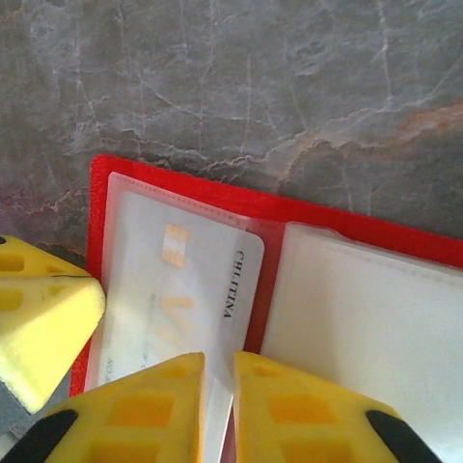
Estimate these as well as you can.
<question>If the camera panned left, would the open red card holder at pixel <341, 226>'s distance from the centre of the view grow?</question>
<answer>yes</answer>
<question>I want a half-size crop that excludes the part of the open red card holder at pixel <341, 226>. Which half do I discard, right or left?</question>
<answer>right</answer>
